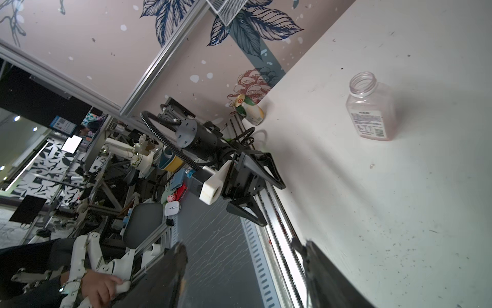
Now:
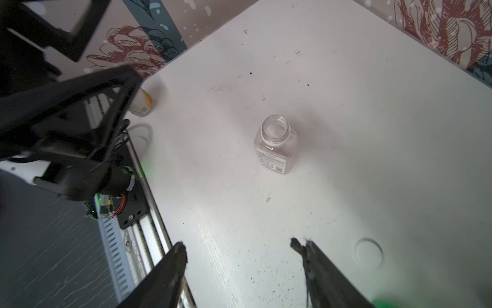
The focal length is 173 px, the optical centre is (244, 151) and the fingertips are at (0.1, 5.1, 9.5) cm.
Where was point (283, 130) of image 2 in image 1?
[370, 80]
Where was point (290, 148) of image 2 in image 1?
[379, 95]
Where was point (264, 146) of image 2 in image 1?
[355, 103]
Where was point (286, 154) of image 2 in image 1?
[378, 104]
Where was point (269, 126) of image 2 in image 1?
[357, 83]
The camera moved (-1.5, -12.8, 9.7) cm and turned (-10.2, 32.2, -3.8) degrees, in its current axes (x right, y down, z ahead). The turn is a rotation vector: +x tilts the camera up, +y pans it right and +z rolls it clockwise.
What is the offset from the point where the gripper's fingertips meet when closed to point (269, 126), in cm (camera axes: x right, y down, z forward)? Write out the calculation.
In image 1: (357, 83)
Lens distortion: small, but non-square pixels can throw off triangulation
Depth by eye ≈ 23.6 cm
Right of the camera = (x - centre x) · depth / focal length = (269 - 244) · 23.6 / 173 = 3.4 cm
Down from the camera = (y - centre y) · depth / focal length = (126 - 151) · 23.6 / 173 = -3.4 cm
Offset = (right, down, depth) - fingertips = (3.4, -3.4, 23.6) - (0.1, 5.1, 9.5) = (3.3, -8.5, 14.1) cm
Between the fingers? no
